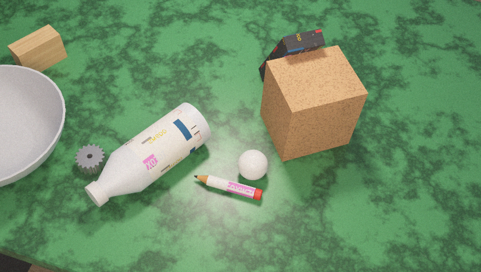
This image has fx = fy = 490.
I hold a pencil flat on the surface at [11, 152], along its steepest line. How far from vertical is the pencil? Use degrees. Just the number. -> 90
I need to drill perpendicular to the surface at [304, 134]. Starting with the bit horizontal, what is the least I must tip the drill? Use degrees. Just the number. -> 0
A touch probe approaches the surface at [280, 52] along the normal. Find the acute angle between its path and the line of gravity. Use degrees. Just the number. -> 90
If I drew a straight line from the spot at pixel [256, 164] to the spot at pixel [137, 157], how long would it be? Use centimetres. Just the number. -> 14.7
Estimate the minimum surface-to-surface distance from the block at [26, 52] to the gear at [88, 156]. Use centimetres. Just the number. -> 16.8
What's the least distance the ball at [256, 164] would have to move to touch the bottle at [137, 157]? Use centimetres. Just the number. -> 4.9
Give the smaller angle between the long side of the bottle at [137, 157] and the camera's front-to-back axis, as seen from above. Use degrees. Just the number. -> 42
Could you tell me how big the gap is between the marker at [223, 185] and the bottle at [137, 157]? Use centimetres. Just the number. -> 2.5
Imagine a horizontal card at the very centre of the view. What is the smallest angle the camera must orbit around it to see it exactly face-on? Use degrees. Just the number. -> 35
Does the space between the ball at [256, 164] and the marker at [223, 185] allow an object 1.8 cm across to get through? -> No
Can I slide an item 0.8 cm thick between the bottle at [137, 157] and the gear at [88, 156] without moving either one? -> Yes
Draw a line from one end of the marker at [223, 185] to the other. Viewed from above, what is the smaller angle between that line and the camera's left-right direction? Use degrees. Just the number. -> 17
